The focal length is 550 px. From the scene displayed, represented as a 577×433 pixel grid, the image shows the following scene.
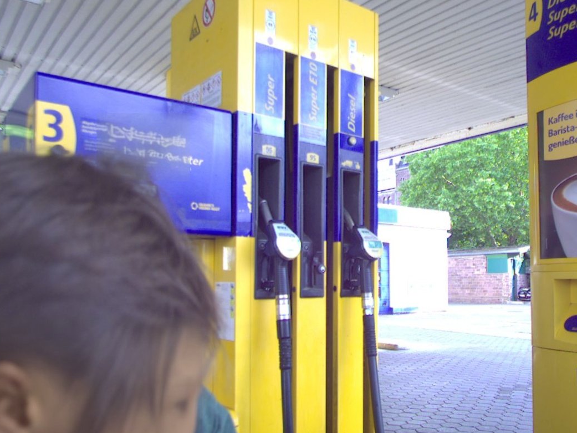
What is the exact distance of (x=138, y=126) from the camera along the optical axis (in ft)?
4.35

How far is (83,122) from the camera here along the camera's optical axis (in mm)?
1263

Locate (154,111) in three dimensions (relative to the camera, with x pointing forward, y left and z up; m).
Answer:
(1.37, 0.32, 0.24)

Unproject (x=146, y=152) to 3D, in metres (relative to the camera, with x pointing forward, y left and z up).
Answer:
(1.32, 0.33, 0.14)

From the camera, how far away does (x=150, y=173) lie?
1302 millimetres

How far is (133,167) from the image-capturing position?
1299mm

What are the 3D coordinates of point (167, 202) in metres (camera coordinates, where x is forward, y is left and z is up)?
(1.32, 0.28, 0.03)

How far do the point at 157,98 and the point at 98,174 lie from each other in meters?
0.23

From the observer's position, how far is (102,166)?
1.26 m

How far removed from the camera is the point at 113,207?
1262 mm

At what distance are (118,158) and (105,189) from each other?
0.26 feet

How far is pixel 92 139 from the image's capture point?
1.27 meters

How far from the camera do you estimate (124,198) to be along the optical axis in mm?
1269

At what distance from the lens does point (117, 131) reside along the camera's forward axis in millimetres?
1293
